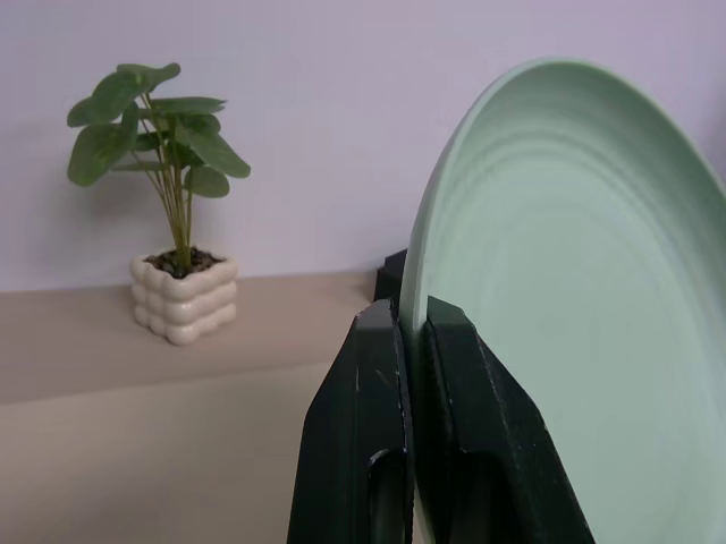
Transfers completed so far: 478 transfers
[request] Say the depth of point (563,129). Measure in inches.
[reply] 6.3 in.
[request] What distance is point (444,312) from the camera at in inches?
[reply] 3.2 in.
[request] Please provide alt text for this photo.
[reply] A black gripper holds a pale green plate by its rim, with a leafy plant in a white pot in the background.
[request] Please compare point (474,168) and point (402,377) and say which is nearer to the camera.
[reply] Point (402,377).
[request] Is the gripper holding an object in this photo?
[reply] Yes, the gripper is holding an object.
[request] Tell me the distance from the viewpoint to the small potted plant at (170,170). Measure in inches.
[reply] 18.3 in.
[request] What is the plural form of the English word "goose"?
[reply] Geese
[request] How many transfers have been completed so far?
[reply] 478 transfers
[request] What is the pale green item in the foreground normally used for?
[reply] Serving food
